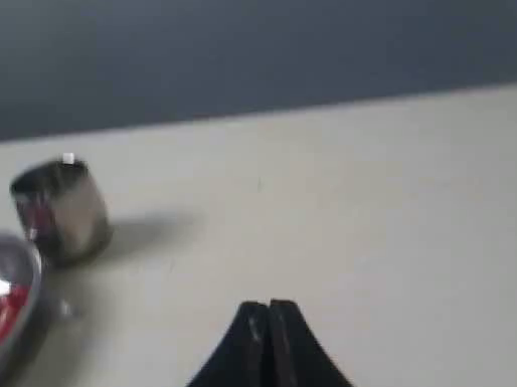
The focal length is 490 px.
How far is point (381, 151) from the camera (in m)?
0.572
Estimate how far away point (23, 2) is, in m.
0.745
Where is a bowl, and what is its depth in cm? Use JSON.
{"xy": [7, 340], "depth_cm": 34.0}
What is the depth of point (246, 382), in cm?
8.0
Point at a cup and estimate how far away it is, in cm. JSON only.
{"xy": [60, 210], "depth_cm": 43.4}
